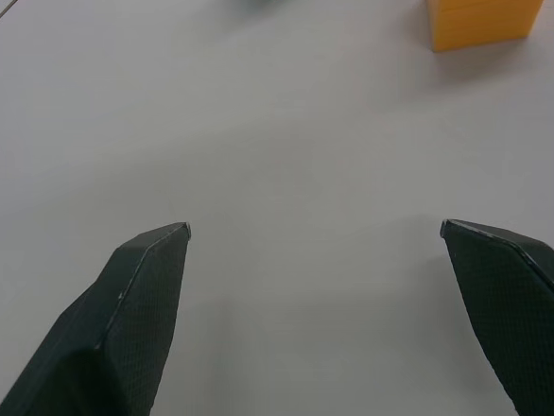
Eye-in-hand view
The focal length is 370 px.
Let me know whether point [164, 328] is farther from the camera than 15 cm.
no
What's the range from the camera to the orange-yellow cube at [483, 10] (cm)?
11.9 cm
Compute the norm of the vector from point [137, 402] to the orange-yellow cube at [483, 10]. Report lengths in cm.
14.4 cm
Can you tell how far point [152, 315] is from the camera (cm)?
7.2 cm
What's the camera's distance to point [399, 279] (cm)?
10.2 cm
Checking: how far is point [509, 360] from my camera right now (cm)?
7.2 cm
